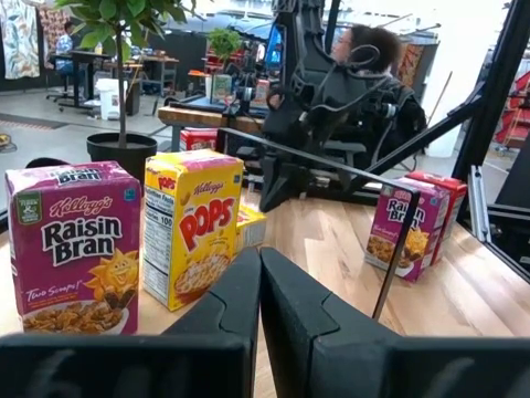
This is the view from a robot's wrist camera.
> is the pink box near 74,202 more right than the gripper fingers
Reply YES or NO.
NO.
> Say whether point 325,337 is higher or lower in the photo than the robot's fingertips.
In the photo, point 325,337 appears lower than the robot's fingertips.
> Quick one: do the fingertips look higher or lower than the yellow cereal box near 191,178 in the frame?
The fingertips are lower in the frame.
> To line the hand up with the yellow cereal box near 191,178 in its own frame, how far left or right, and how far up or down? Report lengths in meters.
The gripper should go 0.040 meters left and 0.021 meters down.
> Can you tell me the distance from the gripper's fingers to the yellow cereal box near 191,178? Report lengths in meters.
roughly 0.174 meters
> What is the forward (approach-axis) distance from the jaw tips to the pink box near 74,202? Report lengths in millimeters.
The pink box near 74,202 is 105 millimeters ahead.
